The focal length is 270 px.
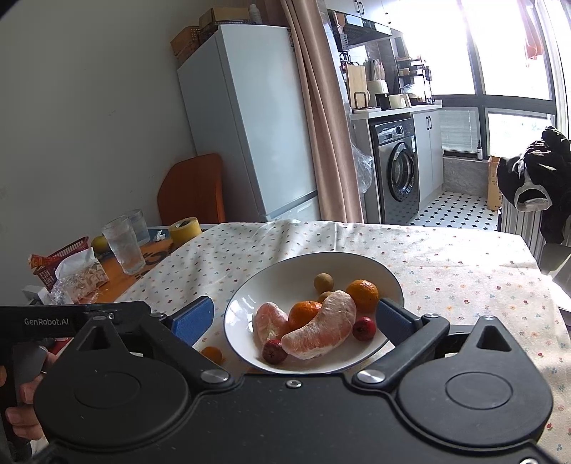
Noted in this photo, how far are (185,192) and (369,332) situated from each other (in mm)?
1200

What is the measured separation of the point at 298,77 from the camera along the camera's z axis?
110.2 cm

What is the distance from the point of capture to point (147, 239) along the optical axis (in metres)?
0.71

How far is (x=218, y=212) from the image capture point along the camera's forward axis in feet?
3.70

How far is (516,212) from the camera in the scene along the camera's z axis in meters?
0.84

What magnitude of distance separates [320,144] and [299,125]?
136 mm

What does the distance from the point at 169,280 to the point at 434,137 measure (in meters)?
2.50

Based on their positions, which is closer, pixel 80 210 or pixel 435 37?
pixel 80 210

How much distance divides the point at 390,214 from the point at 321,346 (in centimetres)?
170.2

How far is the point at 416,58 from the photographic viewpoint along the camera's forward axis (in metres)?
2.03

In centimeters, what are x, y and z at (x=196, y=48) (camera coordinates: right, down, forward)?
(-47.5, -92.2, 100.6)

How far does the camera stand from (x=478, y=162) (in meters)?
2.02

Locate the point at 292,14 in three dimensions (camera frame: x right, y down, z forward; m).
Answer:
(-0.003, -1.083, 0.966)

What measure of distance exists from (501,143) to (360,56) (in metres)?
1.68

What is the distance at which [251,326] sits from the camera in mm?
310

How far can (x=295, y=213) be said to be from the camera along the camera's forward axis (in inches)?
48.99

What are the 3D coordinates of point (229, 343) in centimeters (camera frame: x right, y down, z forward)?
(-6.6, 11.0, 25.3)

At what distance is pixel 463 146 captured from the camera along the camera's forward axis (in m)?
2.19

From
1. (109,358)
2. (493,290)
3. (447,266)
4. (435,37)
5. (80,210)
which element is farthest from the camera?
(435,37)

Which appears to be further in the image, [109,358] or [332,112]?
[332,112]

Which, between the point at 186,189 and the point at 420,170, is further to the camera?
the point at 420,170

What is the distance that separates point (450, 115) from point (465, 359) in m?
2.89

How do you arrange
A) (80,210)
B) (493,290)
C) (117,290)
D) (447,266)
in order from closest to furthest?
(493,290), (447,266), (117,290), (80,210)
